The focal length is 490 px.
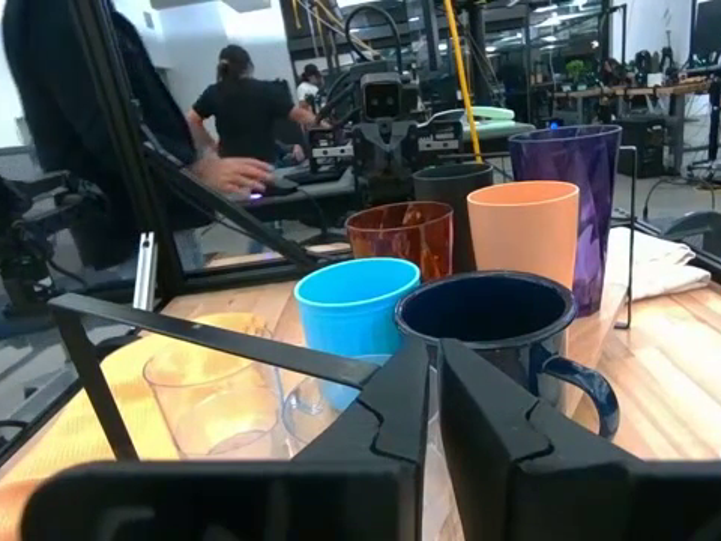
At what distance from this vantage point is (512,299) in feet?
1.002

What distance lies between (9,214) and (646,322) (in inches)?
33.85

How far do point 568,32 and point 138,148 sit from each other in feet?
16.382

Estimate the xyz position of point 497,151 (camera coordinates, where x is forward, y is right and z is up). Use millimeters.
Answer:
(1166, 335, 290)

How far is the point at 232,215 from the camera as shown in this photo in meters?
0.755

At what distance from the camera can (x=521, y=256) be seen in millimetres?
319

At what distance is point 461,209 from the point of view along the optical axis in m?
0.440

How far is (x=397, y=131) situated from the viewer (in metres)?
0.556

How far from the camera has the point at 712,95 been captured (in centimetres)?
430.4

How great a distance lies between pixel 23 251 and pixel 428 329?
0.767 metres

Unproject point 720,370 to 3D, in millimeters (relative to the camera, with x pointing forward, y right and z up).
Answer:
(386, 301, -84)

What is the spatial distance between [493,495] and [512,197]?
327 mm

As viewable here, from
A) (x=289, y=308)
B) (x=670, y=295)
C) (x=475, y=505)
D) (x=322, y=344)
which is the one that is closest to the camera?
(x=475, y=505)

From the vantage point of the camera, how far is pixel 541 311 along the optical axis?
287 millimetres

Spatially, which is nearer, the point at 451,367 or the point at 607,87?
the point at 451,367

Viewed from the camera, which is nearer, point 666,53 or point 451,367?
point 451,367

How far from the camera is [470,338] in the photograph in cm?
32.6
